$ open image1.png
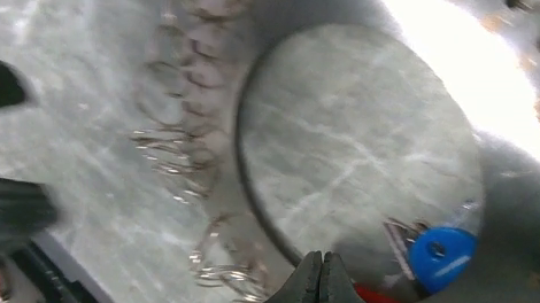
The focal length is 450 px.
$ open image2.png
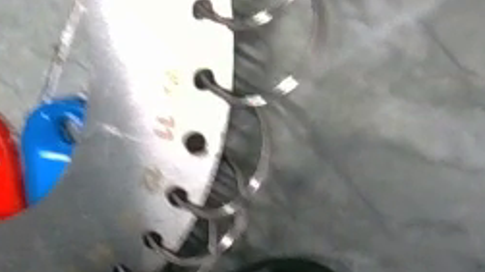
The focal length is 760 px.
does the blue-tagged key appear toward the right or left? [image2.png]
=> left
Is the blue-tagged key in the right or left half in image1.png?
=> right
